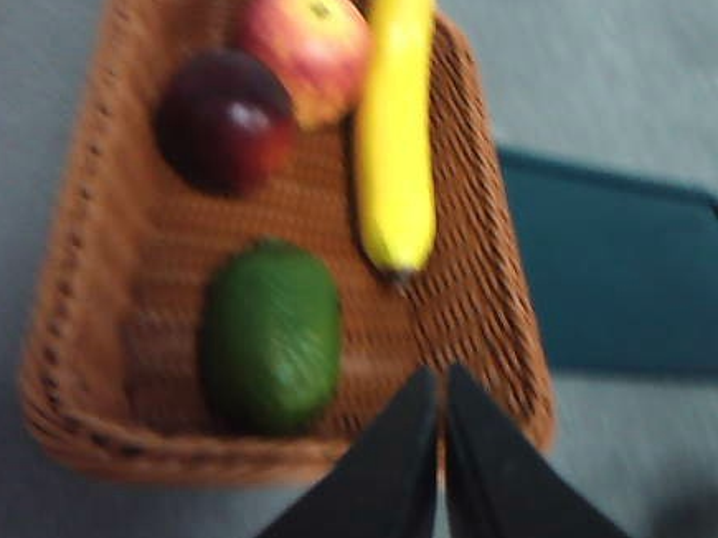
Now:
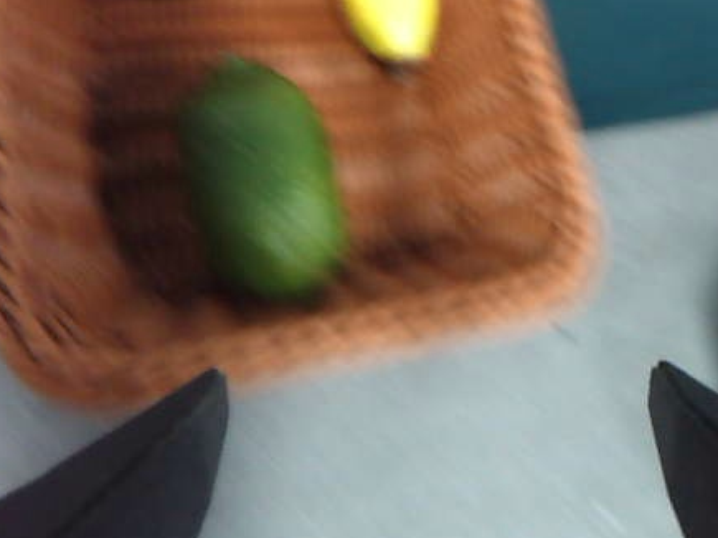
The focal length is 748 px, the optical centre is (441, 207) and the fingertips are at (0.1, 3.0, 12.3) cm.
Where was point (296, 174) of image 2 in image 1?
[314, 323]
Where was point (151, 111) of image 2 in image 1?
[186, 281]
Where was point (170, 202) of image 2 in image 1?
[180, 350]
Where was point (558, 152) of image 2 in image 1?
[522, 347]
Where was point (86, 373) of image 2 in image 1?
[95, 436]
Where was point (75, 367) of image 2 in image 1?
[88, 431]
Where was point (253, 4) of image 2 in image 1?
[288, 219]
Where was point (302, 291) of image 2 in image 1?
[296, 422]
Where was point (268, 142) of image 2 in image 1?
[298, 292]
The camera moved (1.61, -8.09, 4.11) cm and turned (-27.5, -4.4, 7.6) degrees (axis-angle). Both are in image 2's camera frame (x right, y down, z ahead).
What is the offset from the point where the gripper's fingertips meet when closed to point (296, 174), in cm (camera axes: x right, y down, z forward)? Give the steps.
Same point in image 1: (314, 323)
Lens distortion: small
Corrected for the turn = (314, 323) rotated by (27.5, 4.4, -7.6) degrees = (362, -31)
Disparity in y = -31 − 174 = -205 px
Pixels from centre = -31 − 207 = -238 px
Depth = (focal length × move down − pixels from centre × move ahead) ÷ disparity = (748 × (-8.09) − (-238) × 4.11) ÷ (-205) = (-6051.32 − (-978.18)) ÷ (-205) = -5073.14 ÷ (-205) = 24.7 cm
Right of the camera = (x − centre x) × depth ÷ focal length = (296 − 441) × 24.7 ÷ 748 = -4.8 cm
Down from the camera = (y − centre y) × depth ÷ focal length = (174 − 207) × 24.7 ÷ 748 = -1.1 cm
Offset = (right, down, depth) − fingertips = (-4.8, -1.1, 24.7) − (0.1, 3.0, 12.3) = (-4.9, -4.1, 12.4) cm
Would closing now pinch that exact spot? no
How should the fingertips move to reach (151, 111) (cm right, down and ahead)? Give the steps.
Same point in image 1: (186, 281)
Lens distortion: small
Corrected for the turn = (186, 281) rotated by (27.5, 4.4, -7.6) degrees = (224, -57)
Disparity in y = -57 − 111 = -168 px
Pixels from centre = -57 − 207 = -264 px
Depth = (focal length × move down − pixels from centre × move ahead) ÷ disparity = (748 × (-8.09) − (-264) × 4.11) ÷ (-168) = (-6051.32 − (-1085.04)) ÷ (-168) = -4966.28 ÷ (-168) = 29.6 cm
Right of the camera = (x − centre x) × depth ÷ focal length = (151 − 441) × 29.6 ÷ 748 = -11.5 cm
Down from the camera = (y − centre y) × depth ÷ focal length = (111 − 207) × 29.6 ÷ 748 = -3.8 cm
Offset = (right, down, depth) − fingertips = (-11.5, -3.8, 29.6) − (0.1, 3.0, 12.3) = (-11.6, -6.8, 17.3) cm
Would closing now pinch that exact spot? no
